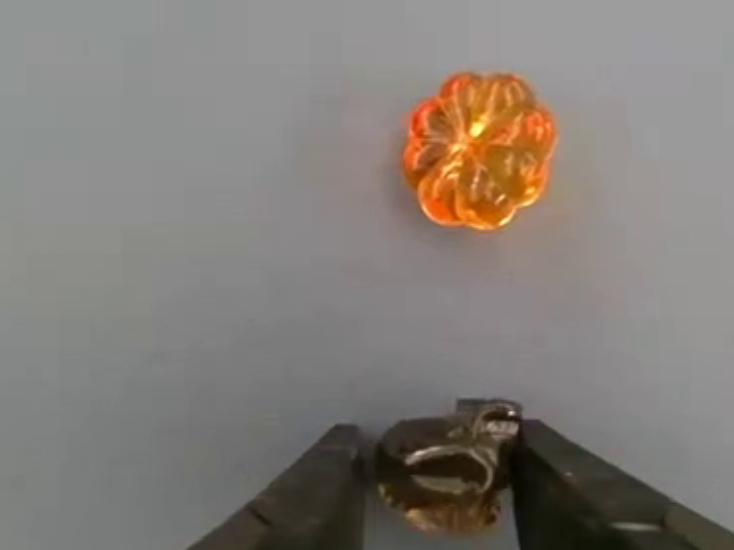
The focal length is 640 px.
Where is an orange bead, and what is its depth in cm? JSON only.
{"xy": [477, 155], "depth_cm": 9.0}
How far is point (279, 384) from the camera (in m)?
0.10
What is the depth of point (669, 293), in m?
0.10
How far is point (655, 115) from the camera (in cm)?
10.2
